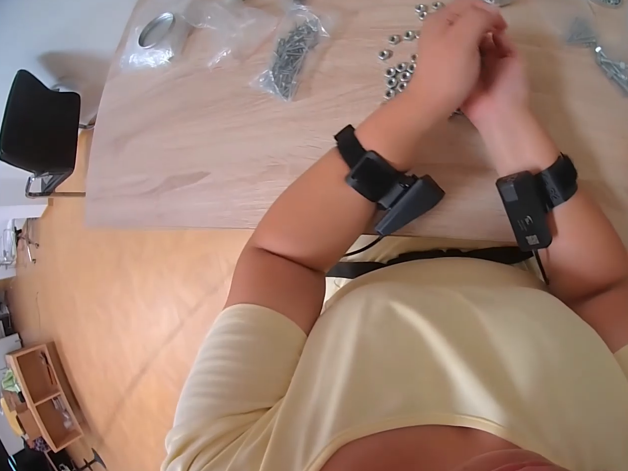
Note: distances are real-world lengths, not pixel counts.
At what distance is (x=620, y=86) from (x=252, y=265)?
49.6cm

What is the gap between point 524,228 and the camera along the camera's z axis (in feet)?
0.676

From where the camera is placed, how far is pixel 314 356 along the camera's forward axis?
0.687ft

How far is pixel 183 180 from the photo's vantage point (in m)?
0.449

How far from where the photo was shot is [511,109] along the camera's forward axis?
21.0 cm

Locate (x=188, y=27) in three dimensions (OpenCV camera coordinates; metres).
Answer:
(-0.266, -0.388, 0.448)

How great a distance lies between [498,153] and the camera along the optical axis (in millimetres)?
231

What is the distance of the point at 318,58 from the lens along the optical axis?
0.360 metres

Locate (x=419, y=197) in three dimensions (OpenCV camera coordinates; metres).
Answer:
(0.094, -0.035, 0.262)

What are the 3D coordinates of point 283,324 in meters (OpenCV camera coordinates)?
(-0.026, 0.070, 0.238)

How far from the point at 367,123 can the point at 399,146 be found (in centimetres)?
3.6

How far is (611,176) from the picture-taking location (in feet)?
0.747

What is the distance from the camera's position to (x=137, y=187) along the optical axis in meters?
0.494

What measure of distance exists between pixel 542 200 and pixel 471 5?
176 mm

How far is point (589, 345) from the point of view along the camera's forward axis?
0.431ft

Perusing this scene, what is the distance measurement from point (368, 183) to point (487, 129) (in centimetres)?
12.3

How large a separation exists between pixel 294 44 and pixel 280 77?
0.053 m

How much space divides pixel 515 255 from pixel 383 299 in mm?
218
